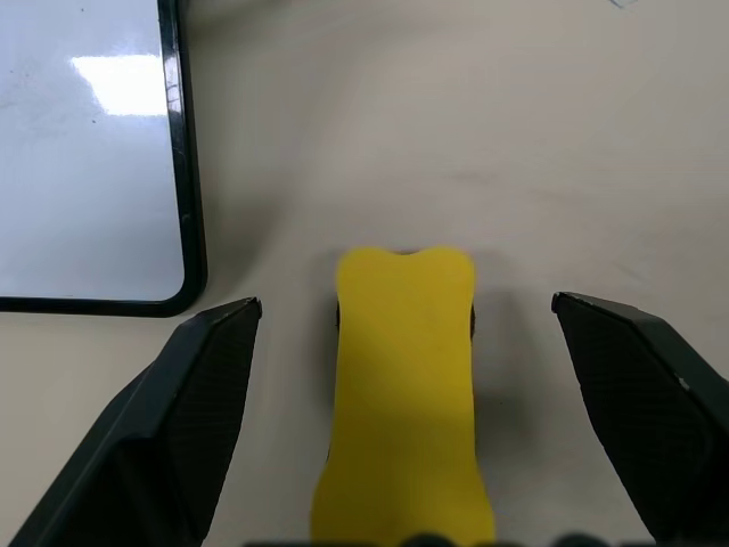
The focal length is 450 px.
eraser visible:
True
